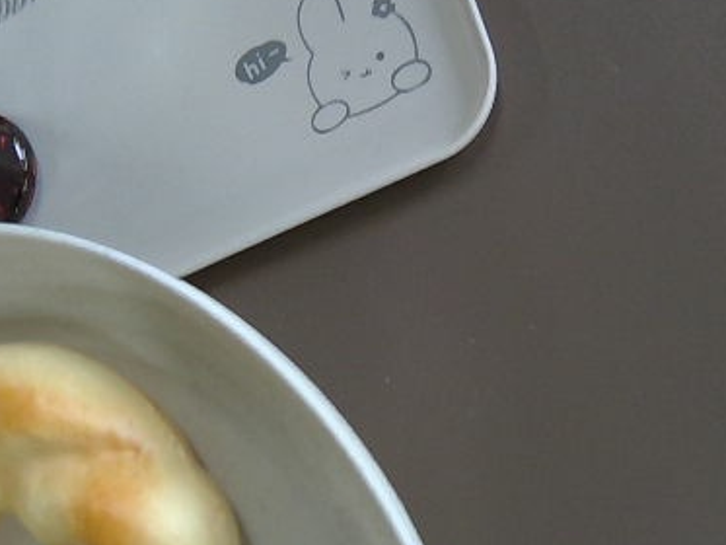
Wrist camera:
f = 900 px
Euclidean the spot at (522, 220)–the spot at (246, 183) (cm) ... 13.2
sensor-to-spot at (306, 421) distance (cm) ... 16.2
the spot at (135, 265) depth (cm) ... 17.0
